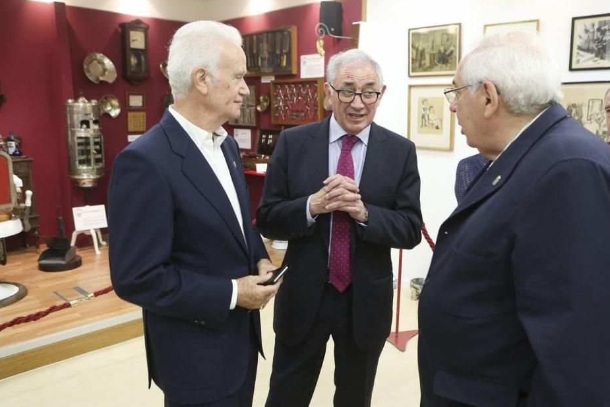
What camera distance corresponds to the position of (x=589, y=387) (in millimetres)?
1019

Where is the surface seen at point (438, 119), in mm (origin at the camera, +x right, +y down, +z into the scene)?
(1263, -796, 4585)

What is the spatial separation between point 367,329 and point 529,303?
1046 mm

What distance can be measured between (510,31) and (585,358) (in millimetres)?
826

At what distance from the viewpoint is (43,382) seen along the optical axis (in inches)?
134

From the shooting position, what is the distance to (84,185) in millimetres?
6344

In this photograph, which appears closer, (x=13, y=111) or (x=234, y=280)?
(x=234, y=280)

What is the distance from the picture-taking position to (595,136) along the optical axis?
1158 mm

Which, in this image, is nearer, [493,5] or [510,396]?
[510,396]

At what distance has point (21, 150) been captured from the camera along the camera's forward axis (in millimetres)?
6278

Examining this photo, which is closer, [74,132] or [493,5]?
[493,5]

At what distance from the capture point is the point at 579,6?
3.64 meters

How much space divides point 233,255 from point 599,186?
107 cm

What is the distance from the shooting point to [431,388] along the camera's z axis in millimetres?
1395

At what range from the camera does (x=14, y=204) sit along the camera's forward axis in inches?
184

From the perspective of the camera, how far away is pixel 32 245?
647cm

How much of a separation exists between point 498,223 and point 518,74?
0.37m

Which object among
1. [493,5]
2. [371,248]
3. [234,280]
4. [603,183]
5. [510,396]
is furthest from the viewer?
[493,5]

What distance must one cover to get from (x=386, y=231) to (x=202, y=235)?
0.78m

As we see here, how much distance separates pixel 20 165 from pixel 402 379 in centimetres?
519

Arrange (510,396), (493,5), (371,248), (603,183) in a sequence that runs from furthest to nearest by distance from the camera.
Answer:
1. (493,5)
2. (371,248)
3. (510,396)
4. (603,183)

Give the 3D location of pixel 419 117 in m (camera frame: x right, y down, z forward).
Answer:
(1.11, -0.83, 4.74)

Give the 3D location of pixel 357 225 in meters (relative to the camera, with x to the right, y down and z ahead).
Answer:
(0.22, 0.09, 2.02)
